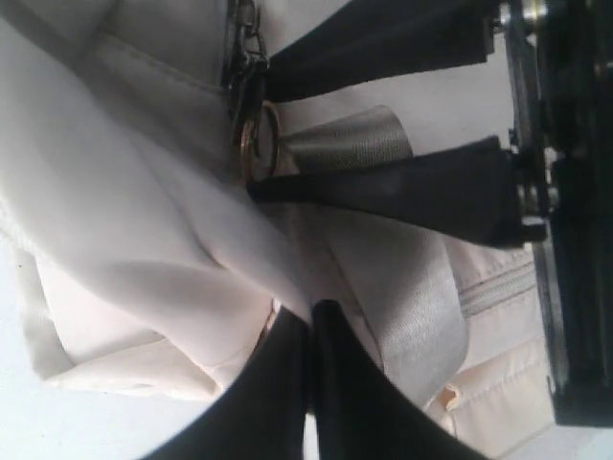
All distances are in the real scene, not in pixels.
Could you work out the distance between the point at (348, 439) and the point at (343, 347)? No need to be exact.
3 cm
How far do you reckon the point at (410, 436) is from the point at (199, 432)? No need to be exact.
3 cm
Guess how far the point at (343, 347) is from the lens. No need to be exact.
9 cm
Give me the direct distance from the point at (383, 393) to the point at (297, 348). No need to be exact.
2 cm
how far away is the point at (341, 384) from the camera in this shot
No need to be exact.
8 cm
